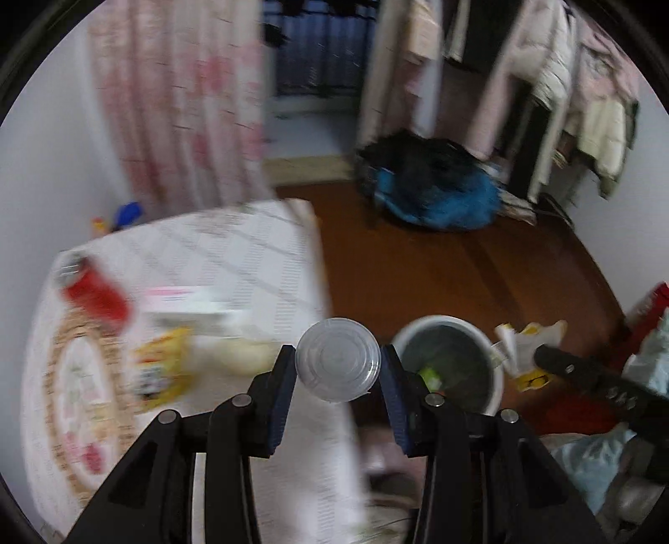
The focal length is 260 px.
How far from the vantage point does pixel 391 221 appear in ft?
3.470

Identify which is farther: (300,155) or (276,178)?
(300,155)

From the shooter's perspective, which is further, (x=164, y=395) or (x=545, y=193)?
(x=545, y=193)

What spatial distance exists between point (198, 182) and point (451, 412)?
1.047 meters

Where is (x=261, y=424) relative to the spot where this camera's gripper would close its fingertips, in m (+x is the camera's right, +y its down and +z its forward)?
(-0.023, 0.009, -0.061)

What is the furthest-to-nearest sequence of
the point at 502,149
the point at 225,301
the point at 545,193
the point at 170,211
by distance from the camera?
1. the point at 545,193
2. the point at 502,149
3. the point at 170,211
4. the point at 225,301

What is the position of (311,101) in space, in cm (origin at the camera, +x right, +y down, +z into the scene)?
(-23.1, -166.6, 191.6)

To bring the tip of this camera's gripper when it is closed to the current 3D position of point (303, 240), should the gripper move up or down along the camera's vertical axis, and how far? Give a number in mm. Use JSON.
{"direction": "up", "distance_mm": 97}

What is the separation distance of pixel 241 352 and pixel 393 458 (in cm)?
54.4

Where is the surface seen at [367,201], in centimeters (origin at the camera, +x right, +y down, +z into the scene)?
(13.8, -37.6, 112.4)

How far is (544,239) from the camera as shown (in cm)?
114.6

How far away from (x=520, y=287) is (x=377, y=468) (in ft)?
3.014

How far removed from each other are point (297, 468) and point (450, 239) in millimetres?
1056

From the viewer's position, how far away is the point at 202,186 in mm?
851

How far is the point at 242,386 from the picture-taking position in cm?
23.8

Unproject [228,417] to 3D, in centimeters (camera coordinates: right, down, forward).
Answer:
(-3.3, 4.1, 6.6)

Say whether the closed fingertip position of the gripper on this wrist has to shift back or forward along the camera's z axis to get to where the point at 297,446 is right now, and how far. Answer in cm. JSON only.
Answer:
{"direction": "forward", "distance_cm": 7.7}

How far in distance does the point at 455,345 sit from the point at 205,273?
0.519m

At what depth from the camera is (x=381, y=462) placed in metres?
0.540

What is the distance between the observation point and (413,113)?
2.531 ft

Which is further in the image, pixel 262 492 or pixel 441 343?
pixel 441 343

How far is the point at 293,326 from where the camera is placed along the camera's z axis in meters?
0.282

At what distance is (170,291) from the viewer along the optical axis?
0.794ft

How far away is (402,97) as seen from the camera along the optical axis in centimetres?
80.5

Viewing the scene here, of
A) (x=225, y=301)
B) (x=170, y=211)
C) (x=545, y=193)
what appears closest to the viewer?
(x=225, y=301)

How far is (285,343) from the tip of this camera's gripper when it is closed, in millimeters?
152

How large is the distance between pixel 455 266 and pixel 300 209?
2.468 ft
